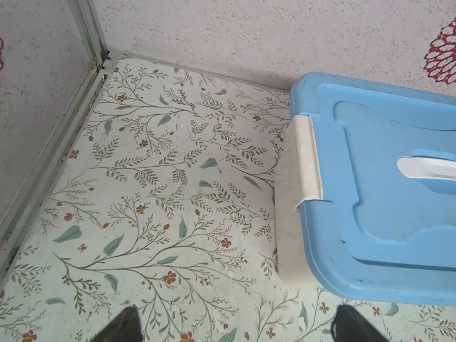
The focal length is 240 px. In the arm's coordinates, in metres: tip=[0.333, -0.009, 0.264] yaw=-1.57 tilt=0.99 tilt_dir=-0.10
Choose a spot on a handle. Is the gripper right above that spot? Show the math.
Handle: at (417, 167)
Spot straight below the gripper: (209, 327)
Offset right in the picture ≈ 0.204 m
Offset up in the picture ≈ 0.135 m
Picture right, in the arm's axes = (cos(yaw), sin(yaw)) = (cos(-1.57), sin(-1.57)) = (0.001, -1.000)
Picture up, in the arm's axes = (-sin(yaw), cos(yaw)) = (1.000, 0.001)
Move = offset right × picture right + offset up × picture up = 0.204 × (0.001, -1.000) + 0.135 × (1.000, 0.001) = (0.135, -0.204) m
Target = tip + move = (0.333, -0.009) + (0.135, -0.204) = (0.468, -0.213) m
Distance to move = √(0.135² + (-0.204)²) = 0.245 m
Lined up (within 0.02 m)? 0.245 ≥ 0.02, so no
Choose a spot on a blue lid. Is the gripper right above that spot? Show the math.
Blue lid: at (422, 240)
Spot straight below the gripper: (209, 327)
Offset right in the picture ≈ 0.182 m
Offset up in the picture ≈ 0.062 m
Picture right, in the arm's axes = (cos(yaw), sin(yaw)) = (cos(-1.57), sin(-1.57)) = (0.001, -1.000)
Picture up, in the arm's axes = (-sin(yaw), cos(yaw)) = (1.000, 0.001)
Move = offset right × picture right + offset up × picture up = 0.182 × (0.001, -1.000) + 0.062 × (1.000, 0.001) = (0.062, -0.182) m
Target = tip + move = (0.333, -0.009) + (0.062, -0.182) = (0.395, -0.191) m
Distance to move = √(0.062² + (-0.182)²) = 0.192 m
Lined up (within 0.02 m)? 0.192 ≥ 0.02, so no
